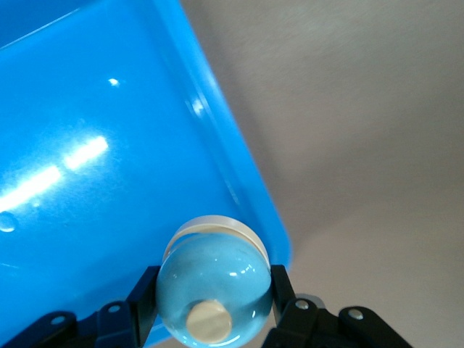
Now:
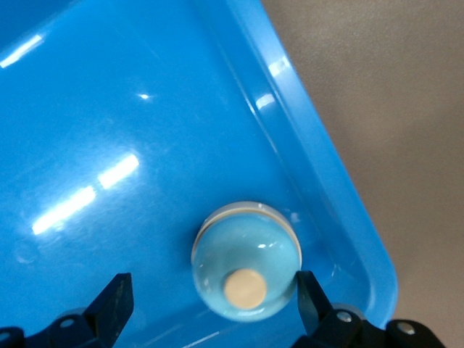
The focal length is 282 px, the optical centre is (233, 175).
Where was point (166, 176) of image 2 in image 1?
[126, 166]
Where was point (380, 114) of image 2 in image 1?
[290, 127]
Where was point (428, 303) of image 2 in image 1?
[321, 267]
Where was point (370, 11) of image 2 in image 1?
[285, 51]
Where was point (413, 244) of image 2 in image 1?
[312, 224]
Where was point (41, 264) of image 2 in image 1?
[20, 234]
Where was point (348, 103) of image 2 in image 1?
[267, 117]
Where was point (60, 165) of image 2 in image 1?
[38, 153]
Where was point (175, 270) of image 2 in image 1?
[132, 239]
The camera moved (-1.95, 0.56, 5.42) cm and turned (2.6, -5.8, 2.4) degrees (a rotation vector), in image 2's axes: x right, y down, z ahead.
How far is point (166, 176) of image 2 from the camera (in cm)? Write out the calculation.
Match in image 1: (126, 166)
Lens distortion: small
Corrected for the turn = (126, 166) rotated by (-2.6, 5.8, -2.4) degrees = (158, 183)
Parallax in x = 158 - 166 = -8 px, too small to triangulate
Depth ≈ 17.0 cm
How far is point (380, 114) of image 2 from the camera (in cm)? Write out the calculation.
Match in image 1: (290, 127)
Lens distortion: small
Corrected for the turn = (290, 127) rotated by (-2.6, 5.8, -2.4) degrees = (318, 136)
Parallax in x = 318 - 380 = -62 px
Pixels from centre = 318 - 233 = 85 px
Depth = (focal length × move right - pixels from centre × move ahead) / parallax = (282 × (-1.95) - 85 × 5.42) / (-62) = (-549.9 - 460.7) / (-62) = -1010.6 / (-62) = 16.3 cm
